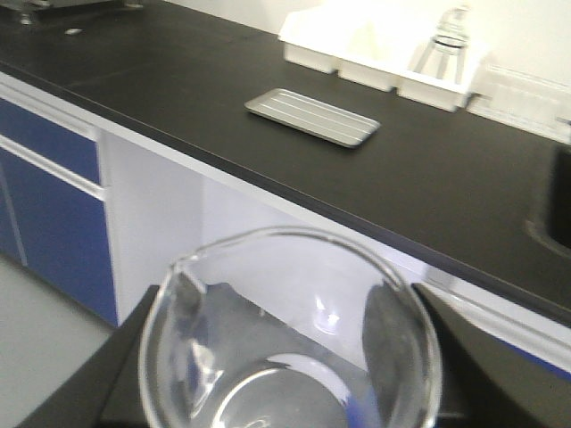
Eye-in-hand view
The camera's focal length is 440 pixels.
Prompt: The point at (157, 66) — depth in m? Answer in a sentence.
Response: The camera depth at the point at (157, 66) is 1.03 m.

Prompt: The point at (16, 92) — depth in m? Answer in a sentence.
Response: The camera depth at the point at (16, 92) is 0.97 m.

Prompt: The point at (514, 252) — depth in m? Answer in a sentence.
Response: The camera depth at the point at (514, 252) is 0.61 m.

Prompt: The point at (428, 308) — depth in m? Answer in a sentence.
Response: The camera depth at the point at (428, 308) is 0.11 m.

Prompt: The point at (329, 78) — depth in m? Answer in a sentence.
Response: The camera depth at the point at (329, 78) is 1.12 m.

Prompt: The point at (512, 304) — depth in m? Answer in a sentence.
Response: The camera depth at the point at (512, 304) is 0.57 m.

